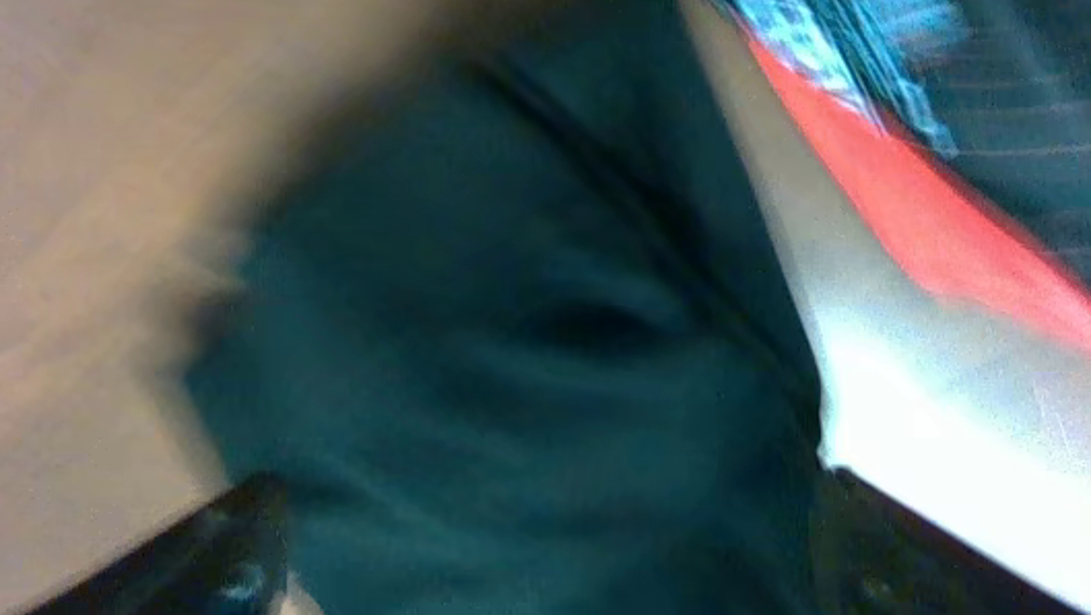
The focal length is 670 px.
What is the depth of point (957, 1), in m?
0.170
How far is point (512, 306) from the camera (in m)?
0.233
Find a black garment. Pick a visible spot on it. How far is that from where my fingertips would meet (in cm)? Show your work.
Where the fingertips would meet: pixel (543, 524), depth ≈ 9.5 cm
Black garment: pixel (506, 366), depth ≈ 23.6 cm
Forward = object depth - fingertip depth = 23.6 - 9.5 = 14.1 cm
Right of the fingertips ≈ -1.3 cm
Down from the fingertips ≈ -0.4 cm
Straight-line distance = sqrt(forward^2 + right^2 + down^2) = sqrt(14.1^2 + (-1.3)^2 + (-0.4)^2) = 14.2 cm
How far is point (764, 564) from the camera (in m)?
0.257
